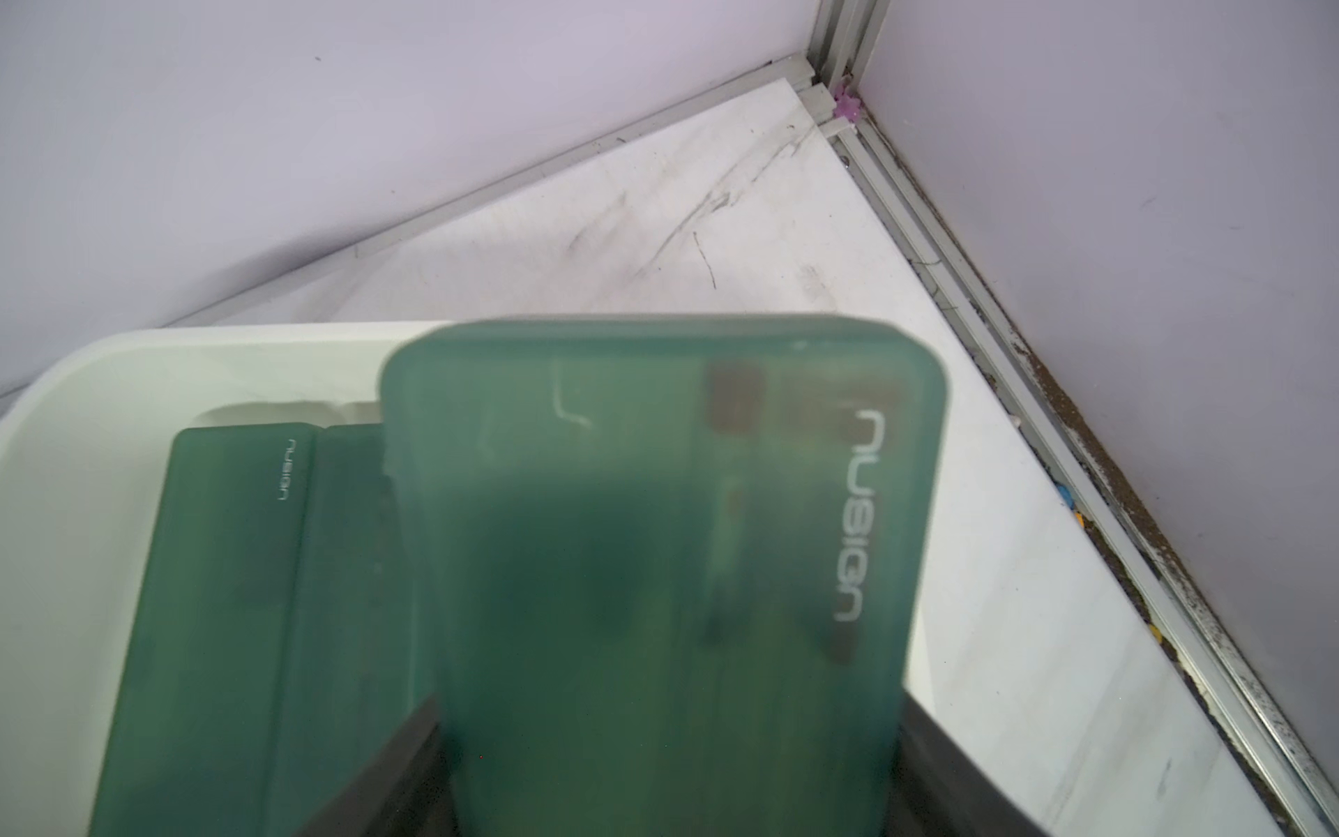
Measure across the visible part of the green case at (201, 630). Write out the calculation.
Actual size ≈ 6.8 cm
Edges: (134, 619), (284, 644)
Size in the image = sqrt((284 - 134)^2 + (644 - 619)^2) = 152 px
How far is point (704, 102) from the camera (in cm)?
32.0
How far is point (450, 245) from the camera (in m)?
0.281
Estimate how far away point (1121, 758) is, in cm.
20.9
